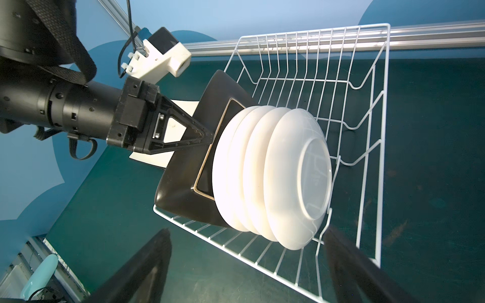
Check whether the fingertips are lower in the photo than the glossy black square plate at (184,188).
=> yes
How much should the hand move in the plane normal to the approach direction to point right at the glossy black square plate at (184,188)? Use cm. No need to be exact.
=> 7 left, 6 down
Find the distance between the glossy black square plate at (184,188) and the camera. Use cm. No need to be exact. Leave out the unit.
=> 22
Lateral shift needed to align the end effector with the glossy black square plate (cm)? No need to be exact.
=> 7 left
